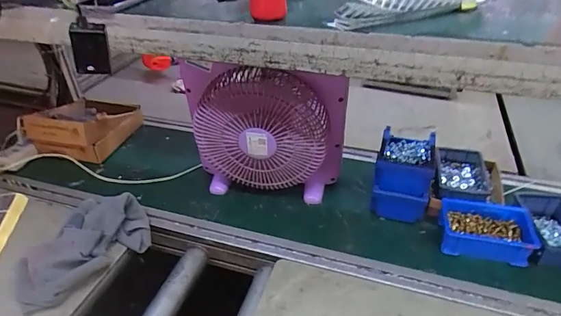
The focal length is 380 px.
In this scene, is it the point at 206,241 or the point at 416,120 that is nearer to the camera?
the point at 206,241

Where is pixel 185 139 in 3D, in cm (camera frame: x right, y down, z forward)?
(-24.9, -5.0, 100.2)

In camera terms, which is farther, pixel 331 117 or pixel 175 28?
pixel 331 117

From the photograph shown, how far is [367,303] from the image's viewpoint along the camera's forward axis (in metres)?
0.614

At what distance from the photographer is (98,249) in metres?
0.654

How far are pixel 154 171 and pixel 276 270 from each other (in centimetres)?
41.2

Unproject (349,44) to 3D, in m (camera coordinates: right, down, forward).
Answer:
(0.089, -0.147, 0.492)

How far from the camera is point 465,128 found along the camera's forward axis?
109.9 centimetres

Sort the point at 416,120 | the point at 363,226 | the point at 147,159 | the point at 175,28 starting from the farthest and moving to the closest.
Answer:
the point at 416,120
the point at 147,159
the point at 363,226
the point at 175,28

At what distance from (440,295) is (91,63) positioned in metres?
0.610

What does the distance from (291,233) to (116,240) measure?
32.7 centimetres

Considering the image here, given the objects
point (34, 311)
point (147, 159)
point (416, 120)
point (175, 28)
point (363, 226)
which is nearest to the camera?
point (175, 28)

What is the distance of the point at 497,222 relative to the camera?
2.360ft

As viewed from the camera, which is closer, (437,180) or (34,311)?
(34,311)

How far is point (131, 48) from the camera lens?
0.582 m

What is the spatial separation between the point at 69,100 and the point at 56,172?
0.281 meters

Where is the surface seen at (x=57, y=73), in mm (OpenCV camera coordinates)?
(-591, -224, 1008)

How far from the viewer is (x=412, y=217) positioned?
756 mm

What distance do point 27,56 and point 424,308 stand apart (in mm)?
1141

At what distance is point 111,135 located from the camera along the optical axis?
0.935 m

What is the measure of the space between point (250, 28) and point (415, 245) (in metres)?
0.486

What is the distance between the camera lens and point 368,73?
510 mm

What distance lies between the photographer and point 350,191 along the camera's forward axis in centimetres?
84.6
